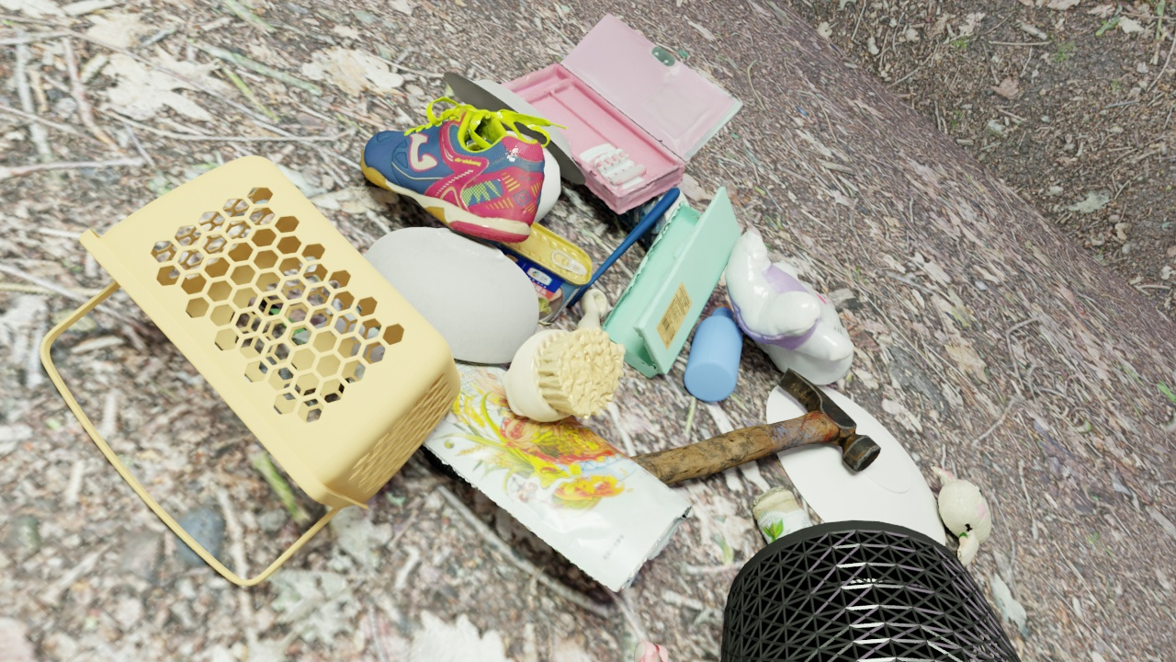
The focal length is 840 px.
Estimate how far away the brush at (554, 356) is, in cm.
64.3
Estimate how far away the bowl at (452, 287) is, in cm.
61.4
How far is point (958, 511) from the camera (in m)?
0.827
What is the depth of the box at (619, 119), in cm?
91.9
